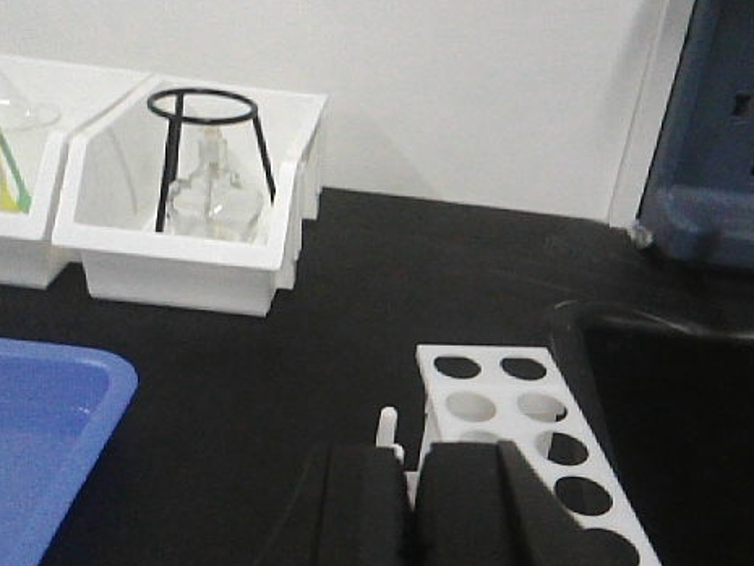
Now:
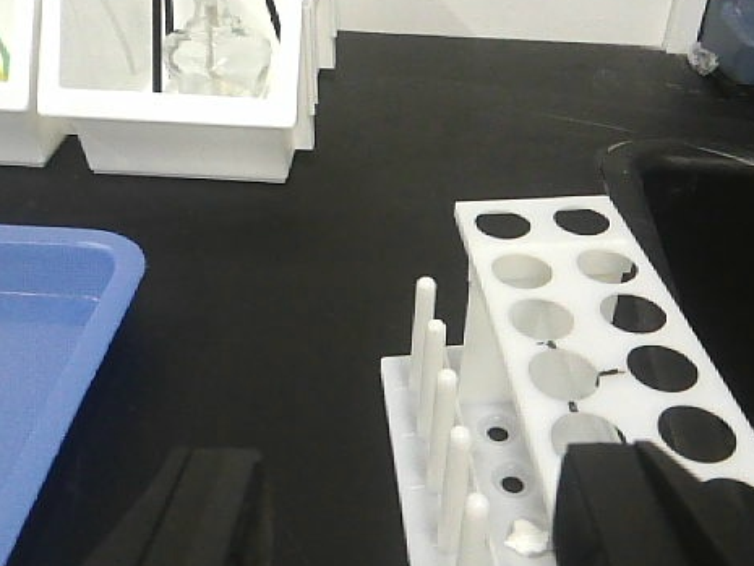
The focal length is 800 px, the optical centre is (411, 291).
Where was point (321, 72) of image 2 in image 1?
[305, 222]
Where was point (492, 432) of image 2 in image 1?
hidden
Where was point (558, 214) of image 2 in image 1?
[504, 361]
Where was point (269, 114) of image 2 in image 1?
[258, 257]
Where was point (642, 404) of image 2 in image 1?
hidden
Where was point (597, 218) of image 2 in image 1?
[536, 366]
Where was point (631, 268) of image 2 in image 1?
[563, 410]
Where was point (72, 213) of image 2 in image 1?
[69, 333]
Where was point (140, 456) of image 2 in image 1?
[117, 559]
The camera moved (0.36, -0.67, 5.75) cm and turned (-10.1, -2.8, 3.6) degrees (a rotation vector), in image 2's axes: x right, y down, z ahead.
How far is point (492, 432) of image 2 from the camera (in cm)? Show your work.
In image 1: hidden, so can't triangulate
Depth ~ 35.8 cm
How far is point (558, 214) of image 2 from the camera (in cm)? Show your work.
In image 1: (504, 361)
Lens distortion: small
Corrected for the turn = (504, 361) rotated by (10.1, 2.8, -3.6) degrees = (544, 212)
Disparity in x = 544 - 558 = -14 px
Pixels from centre = 544 - 411 = 133 px
Depth = (focal length * move right - pixels from centre * move ahead) / disparity = (800 * 0.36 - 133 * 5.75) / (-14) = (288 - 764.75) / (-14) = -476.75 / (-14) = 34.1 cm
